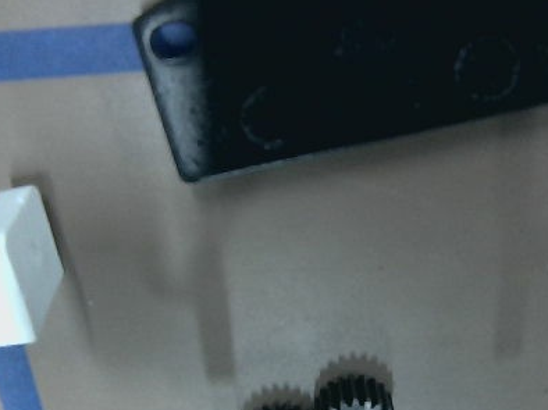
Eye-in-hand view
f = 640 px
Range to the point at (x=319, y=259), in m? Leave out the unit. 0.16
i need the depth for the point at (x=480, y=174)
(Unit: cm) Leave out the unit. 15
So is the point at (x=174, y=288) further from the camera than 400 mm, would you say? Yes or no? No.
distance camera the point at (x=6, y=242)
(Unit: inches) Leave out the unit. 5
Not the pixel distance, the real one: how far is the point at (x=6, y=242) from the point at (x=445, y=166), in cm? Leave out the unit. 9
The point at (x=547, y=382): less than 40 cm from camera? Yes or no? Yes.
